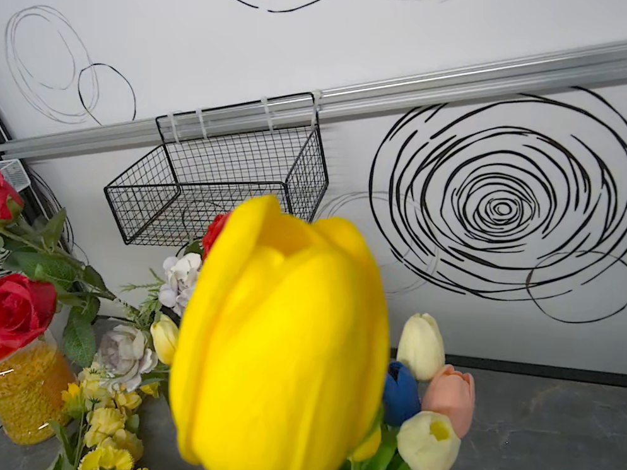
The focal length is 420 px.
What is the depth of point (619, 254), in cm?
53.6
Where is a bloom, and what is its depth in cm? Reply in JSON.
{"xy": [430, 444], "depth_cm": 26.0}
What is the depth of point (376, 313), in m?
0.074
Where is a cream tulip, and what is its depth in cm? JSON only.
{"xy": [422, 347], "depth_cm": 30.9}
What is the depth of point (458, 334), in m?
0.684
